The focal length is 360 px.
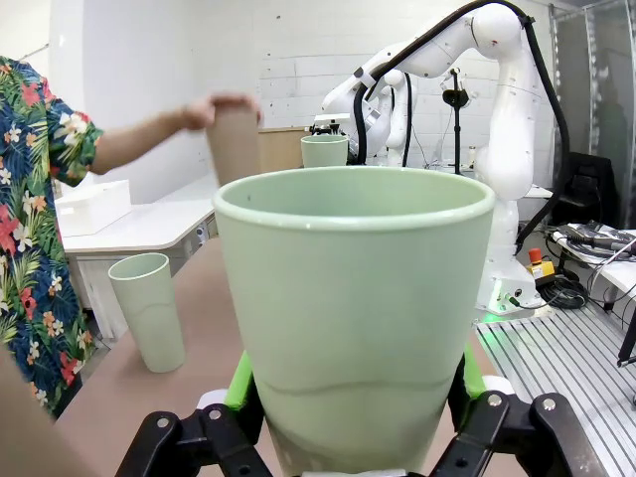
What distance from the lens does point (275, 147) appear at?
85.61 inches

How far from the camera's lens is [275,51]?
3.14 m

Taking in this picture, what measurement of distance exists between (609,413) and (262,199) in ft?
2.36

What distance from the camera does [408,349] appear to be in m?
0.09

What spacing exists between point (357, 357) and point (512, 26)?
0.74 m

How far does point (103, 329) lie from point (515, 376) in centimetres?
225.0

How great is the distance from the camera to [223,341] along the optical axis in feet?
1.82

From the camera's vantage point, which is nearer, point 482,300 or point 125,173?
point 482,300

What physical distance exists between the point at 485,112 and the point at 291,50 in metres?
1.98

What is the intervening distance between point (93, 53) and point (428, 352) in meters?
2.21

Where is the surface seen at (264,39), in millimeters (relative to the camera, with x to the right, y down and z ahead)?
(-535, -2007, 3094)

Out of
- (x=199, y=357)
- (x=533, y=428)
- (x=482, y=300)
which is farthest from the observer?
(x=482, y=300)

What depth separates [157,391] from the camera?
43.6cm

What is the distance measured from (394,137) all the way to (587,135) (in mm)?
2431

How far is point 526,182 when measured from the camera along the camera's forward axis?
67.6 centimetres

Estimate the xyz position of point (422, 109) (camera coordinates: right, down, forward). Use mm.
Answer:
(910, -1194, 2942)

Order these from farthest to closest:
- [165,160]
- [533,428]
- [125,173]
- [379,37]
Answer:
1. [379,37]
2. [165,160]
3. [125,173]
4. [533,428]

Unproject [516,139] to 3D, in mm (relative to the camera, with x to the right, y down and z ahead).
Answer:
(412, -221, 656)

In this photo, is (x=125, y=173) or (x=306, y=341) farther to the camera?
(x=125, y=173)

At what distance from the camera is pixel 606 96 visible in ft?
7.68

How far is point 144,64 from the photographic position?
6.904 feet

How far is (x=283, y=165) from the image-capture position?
2205 millimetres

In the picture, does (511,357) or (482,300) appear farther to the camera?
(482,300)
